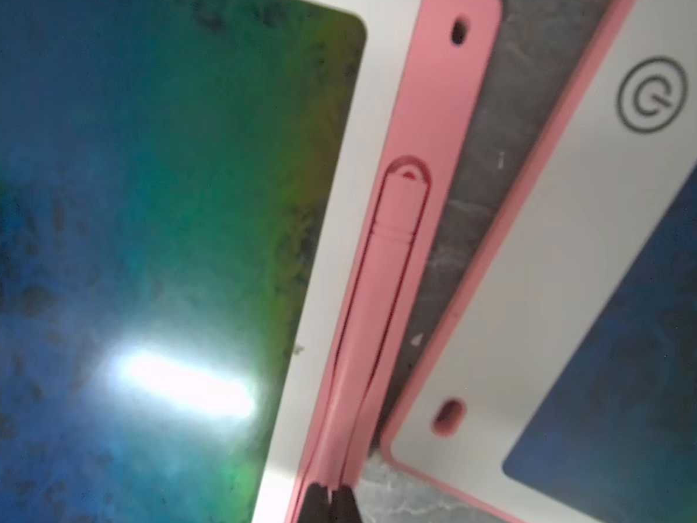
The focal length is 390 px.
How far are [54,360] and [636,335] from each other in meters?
0.139

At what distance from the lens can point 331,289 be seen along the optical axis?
0.294ft

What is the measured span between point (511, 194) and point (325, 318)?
4.8 cm

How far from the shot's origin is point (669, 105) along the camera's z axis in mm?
79

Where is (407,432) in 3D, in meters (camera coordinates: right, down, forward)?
(0.014, 0.040, 0.096)

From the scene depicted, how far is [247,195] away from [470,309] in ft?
0.181

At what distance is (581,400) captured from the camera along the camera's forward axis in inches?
3.65

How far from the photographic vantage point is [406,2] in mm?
78

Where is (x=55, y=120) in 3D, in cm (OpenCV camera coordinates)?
(-6.3, -2.8, 8.5)

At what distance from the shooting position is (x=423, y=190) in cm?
8.5

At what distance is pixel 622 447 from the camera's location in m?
0.095

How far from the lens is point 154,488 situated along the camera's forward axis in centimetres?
10.3

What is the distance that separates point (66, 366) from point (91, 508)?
41 millimetres

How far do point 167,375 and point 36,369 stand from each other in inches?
1.35

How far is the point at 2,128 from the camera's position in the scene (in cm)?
8.5

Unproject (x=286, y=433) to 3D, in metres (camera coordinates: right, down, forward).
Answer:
(-0.016, 0.041, 0.098)

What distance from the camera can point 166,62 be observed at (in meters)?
0.082

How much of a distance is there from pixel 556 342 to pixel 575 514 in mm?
45
